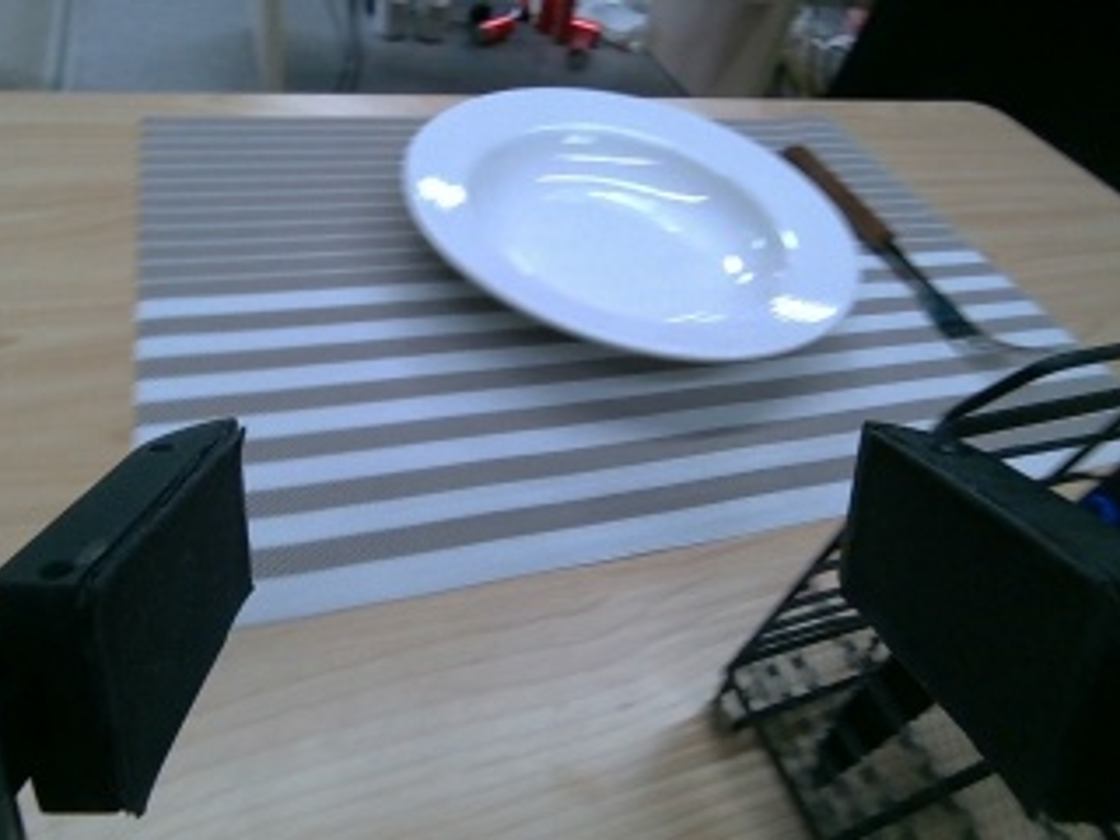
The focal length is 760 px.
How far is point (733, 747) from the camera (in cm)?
22.3
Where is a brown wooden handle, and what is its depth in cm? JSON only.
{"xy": [869, 225], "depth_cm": 42.1}
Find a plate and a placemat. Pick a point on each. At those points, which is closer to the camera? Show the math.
Plate: pixel (617, 215), depth ≈ 39.0 cm
Placemat: pixel (481, 449), depth ≈ 28.2 cm
Compare the depths: 28.2 < 39.0
Closer to the camera: placemat
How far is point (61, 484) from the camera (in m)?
0.25
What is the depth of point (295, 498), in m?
0.26
